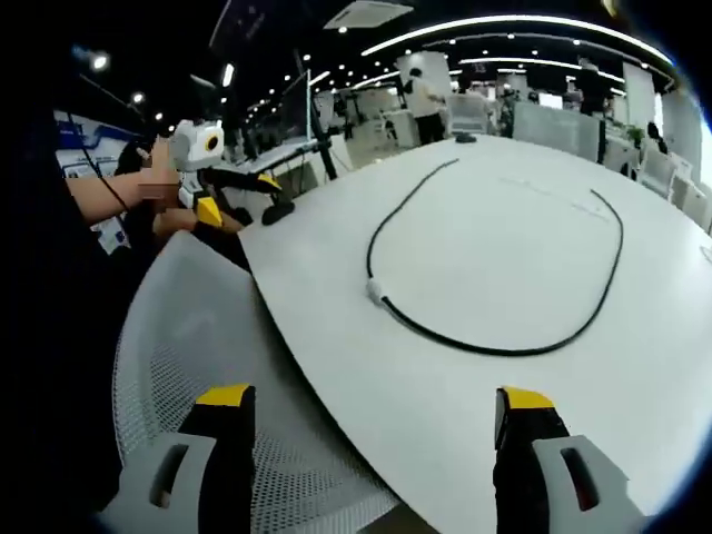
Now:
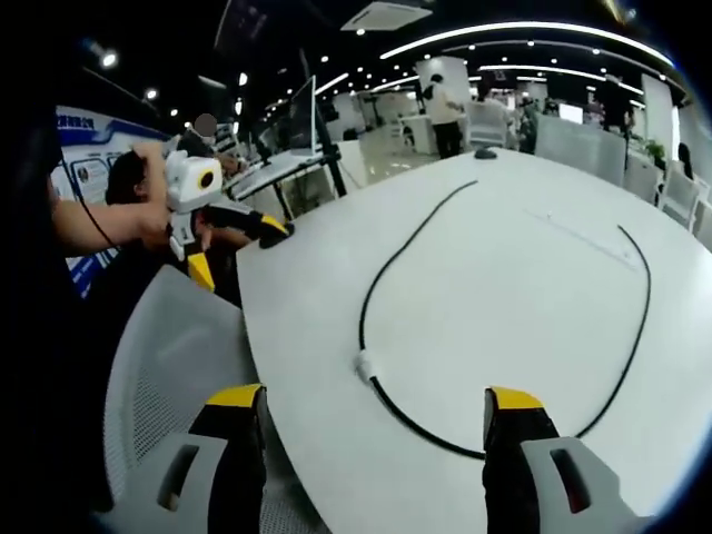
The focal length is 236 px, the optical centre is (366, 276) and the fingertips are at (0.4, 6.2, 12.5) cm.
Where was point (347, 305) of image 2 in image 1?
[352, 252]
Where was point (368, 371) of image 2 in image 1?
[379, 293]
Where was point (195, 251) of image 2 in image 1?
[204, 196]
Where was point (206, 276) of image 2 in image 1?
[216, 215]
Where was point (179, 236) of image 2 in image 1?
[188, 186]
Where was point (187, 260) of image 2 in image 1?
[197, 203]
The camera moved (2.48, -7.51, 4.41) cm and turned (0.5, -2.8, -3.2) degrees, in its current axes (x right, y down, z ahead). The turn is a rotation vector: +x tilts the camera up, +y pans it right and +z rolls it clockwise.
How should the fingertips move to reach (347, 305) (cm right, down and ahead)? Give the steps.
Same point in image 1: (352, 252)
Lens distortion: small
With the camera's turn undone = (352, 252) rotated by (-0.5, 2.8, 3.2) degrees = (365, 254)
Shift in y = 254 - 305 = -51 px
Pixels from centre = 254 - 276 = -22 px
Depth = (focal length × move down - pixels from centre × move ahead) / shift = (236 × (-7.51) - (-22) × 4.41) / (-51) = (-1772.36 - (-97.02)) / (-51) = -1675.34 / (-51) = 32.8 cm
Right of the camera = (x - centre x) × depth / focal length = (347 - 366) × 32.8 / 236 = -2.6 cm
Down from the camera = (y - centre y) × depth / focal length = (305 - 276) × 32.8 / 236 = 4.0 cm
From the fingertips = (right, down, depth) - fingertips = (-2.6, 4.0, 32.8) - (0.4, 6.2, 12.5) = (-3.0, -2.2, 20.3) cm
Would closing now pinch that exact spot? no
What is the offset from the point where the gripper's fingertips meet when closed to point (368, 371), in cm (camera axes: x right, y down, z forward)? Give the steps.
Same point in image 1: (379, 293)
Lens distortion: small
With the camera's turn undone = (379, 293) rotated by (-0.5, 2.8, 3.2) degrees = (390, 296)
Shift in y = 296 - 371 = -75 px
Pixels from centre = 296 - 276 = 20 px
Depth = (focal length × move down - pixels from centre × move ahead) / shift = (236 × (-7.51) - 20 × 4.41) / (-75) = (-1772.36 - 88.2) / (-75) = -1860.56 / (-75) = 24.8 cm
Right of the camera ≈ 0.2 cm
Down from the camera ≈ 10.6 cm
From the fingertips = (right, down, depth) - fingertips = (0.2, 10.6, 24.8) - (0.4, 6.2, 12.5) = (-0.2, 4.4, 12.3) cm
Would closing now pinch that exact spot? no
